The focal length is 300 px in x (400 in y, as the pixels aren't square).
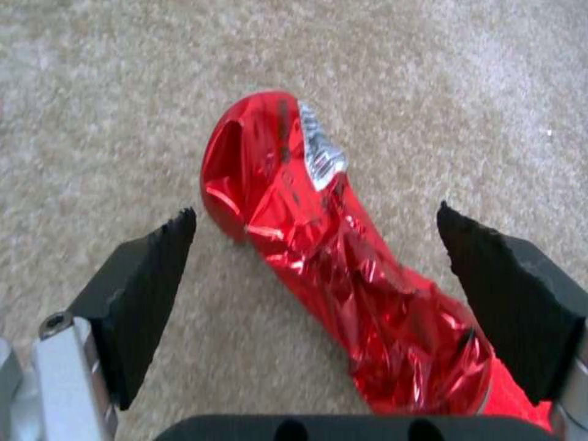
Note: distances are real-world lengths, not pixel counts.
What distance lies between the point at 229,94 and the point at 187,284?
0.091 metres

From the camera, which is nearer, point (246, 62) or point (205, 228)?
point (205, 228)

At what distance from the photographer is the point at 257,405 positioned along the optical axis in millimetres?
133

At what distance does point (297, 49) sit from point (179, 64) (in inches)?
3.16

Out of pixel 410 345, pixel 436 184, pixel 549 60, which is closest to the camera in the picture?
pixel 410 345

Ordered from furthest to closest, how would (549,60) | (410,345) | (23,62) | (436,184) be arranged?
(549,60) → (436,184) → (23,62) → (410,345)

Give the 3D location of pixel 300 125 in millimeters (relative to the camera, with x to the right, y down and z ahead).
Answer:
(3, -31, 132)

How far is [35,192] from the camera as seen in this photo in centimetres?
13.4

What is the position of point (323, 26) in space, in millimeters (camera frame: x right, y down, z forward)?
(23, -109, 223)

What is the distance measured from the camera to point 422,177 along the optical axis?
0.668ft

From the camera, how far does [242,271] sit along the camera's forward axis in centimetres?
14.9

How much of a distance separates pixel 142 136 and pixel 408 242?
15.9cm

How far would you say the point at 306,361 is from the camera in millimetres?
144

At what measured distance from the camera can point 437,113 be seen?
22.9cm

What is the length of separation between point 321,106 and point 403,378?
135 mm

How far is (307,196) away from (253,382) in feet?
0.223

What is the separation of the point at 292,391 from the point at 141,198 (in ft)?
0.331

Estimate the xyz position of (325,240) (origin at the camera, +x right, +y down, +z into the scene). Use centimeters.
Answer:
(1.3, 0.6, 11.9)

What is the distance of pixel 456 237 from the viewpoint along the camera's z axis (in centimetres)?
11.3

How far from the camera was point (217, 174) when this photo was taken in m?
0.117

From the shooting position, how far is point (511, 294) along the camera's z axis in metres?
0.087

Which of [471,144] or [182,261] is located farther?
[471,144]

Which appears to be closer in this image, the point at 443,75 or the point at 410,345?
the point at 410,345
